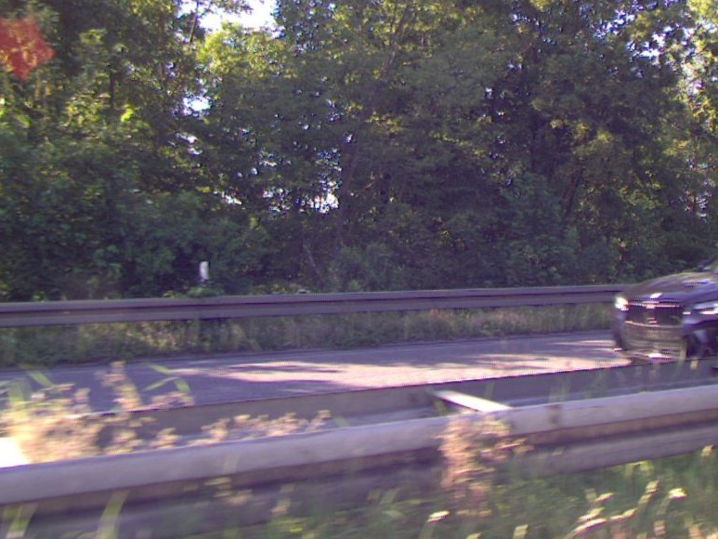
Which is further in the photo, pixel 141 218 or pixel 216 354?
pixel 141 218

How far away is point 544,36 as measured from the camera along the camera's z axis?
82.7 feet

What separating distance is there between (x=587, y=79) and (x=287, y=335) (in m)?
11.0

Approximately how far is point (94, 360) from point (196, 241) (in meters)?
4.93

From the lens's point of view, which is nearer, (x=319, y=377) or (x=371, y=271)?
(x=319, y=377)

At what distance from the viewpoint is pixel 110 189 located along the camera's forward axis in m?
16.2

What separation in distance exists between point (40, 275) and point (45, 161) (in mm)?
1872

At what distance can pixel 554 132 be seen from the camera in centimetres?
2619

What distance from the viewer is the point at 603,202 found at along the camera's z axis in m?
22.5

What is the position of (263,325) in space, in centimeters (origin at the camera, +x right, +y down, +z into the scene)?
(-140, 79, 1371)

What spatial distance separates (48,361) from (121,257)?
4.44m

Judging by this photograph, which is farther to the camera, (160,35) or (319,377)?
(160,35)

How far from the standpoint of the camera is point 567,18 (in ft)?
82.1

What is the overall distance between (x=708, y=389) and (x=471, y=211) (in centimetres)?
1720

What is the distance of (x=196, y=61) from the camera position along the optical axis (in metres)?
40.6

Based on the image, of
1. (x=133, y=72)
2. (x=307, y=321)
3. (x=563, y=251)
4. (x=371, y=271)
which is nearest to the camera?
(x=307, y=321)

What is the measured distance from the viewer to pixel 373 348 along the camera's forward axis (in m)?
13.0

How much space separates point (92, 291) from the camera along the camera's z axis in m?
15.8

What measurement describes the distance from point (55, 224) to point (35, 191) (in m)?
0.62

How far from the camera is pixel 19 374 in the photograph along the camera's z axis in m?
10.7

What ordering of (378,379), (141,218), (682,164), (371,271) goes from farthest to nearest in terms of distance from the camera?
(682,164) → (371,271) → (141,218) → (378,379)

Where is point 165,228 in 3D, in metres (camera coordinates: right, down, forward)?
(-3.46, -0.73, 16.65)

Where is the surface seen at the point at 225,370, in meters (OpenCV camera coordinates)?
(-1.54, 1.12, 10.83)
